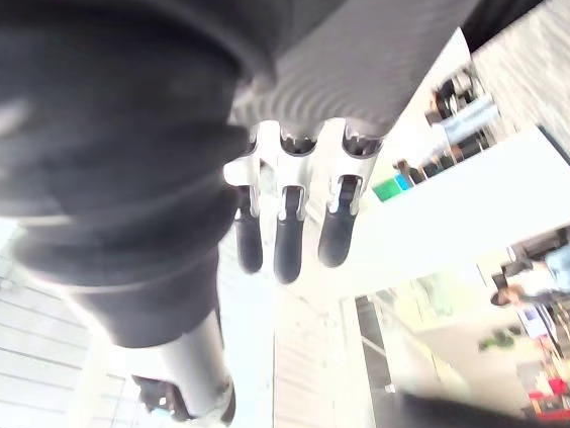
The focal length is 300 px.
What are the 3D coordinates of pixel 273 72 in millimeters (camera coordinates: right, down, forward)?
(-3, -36, 80)

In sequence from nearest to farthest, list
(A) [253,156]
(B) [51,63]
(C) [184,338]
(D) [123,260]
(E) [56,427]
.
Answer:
(B) [51,63]
(D) [123,260]
(C) [184,338]
(A) [253,156]
(E) [56,427]

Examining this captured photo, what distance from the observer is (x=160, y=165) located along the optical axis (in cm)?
5.3

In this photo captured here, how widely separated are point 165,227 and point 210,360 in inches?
2.48

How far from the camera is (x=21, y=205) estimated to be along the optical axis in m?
0.05

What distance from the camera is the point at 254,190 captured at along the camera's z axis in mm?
147

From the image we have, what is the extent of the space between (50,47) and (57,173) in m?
0.02

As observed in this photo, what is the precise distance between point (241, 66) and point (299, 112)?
49 mm

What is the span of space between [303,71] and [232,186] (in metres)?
0.04

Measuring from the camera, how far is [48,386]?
4.016ft

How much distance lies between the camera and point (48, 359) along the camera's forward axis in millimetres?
1251

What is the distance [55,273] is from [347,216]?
123 millimetres

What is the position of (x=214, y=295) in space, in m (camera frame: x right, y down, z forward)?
(-0.023, 0.027, 0.097)

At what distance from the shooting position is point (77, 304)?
2.92 inches

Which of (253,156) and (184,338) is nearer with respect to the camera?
(184,338)

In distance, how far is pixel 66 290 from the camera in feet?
0.23

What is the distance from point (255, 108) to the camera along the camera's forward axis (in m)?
0.10

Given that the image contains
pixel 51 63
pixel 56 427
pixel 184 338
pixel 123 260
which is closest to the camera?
pixel 51 63

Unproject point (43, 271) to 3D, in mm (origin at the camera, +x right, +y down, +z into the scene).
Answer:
(-49, 12, 61)

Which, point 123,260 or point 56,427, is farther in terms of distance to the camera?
point 56,427

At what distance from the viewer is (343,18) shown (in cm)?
7.6

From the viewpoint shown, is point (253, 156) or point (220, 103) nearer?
point (220, 103)

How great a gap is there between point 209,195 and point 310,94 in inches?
2.02
